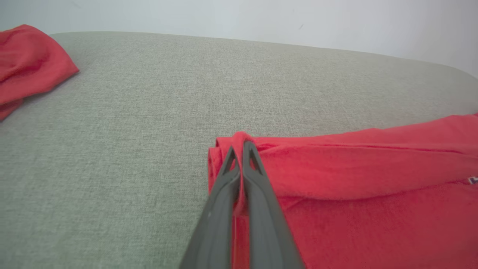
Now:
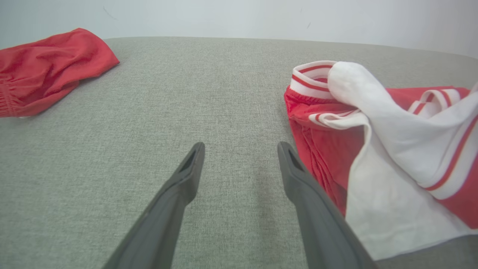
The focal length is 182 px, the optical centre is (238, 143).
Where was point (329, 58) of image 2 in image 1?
[329, 71]
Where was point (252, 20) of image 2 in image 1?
[241, 17]
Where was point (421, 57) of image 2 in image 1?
[419, 72]
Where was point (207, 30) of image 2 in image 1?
[191, 25]
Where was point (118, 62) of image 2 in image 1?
[76, 71]
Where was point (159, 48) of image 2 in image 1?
[132, 50]
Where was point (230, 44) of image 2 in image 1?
[219, 48]
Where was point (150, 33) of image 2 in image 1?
[124, 25]
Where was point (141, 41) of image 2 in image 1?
[110, 40]
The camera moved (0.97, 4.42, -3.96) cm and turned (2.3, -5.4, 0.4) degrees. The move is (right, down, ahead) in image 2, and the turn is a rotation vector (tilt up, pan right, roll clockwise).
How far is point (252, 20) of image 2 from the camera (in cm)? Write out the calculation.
Same point in image 1: (241, 17)
Lens distortion: small
With the camera's turn undone = (241, 17) rotated by (-2.3, 5.4, -0.4) degrees = (257, 27)
Parallax in y = 27 - 20 = 7 px, too small to triangulate
Depth by eye ≈ 51.8 cm
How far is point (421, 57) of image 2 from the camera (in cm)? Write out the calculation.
Same point in image 1: (419, 72)
Lens distortion: too large to triangulate
Depth by eye ≈ 32.3 cm
